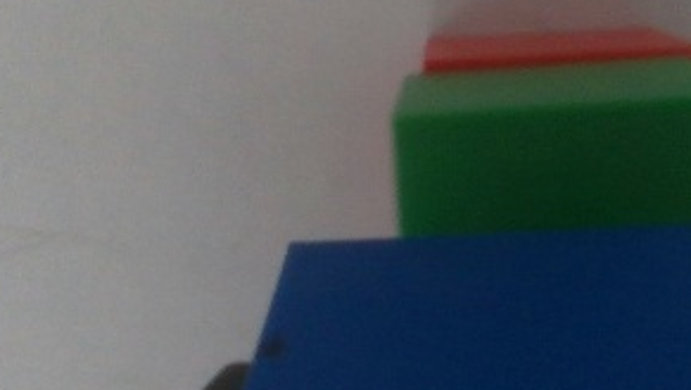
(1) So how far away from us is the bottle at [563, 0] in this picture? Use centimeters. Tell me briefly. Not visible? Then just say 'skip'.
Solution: skip
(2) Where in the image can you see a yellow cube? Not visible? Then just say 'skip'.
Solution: skip
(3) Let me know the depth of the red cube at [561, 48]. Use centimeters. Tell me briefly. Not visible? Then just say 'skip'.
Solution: It's 22 centimeters away.
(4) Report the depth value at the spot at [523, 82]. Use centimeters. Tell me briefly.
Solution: The depth is 20 centimeters.
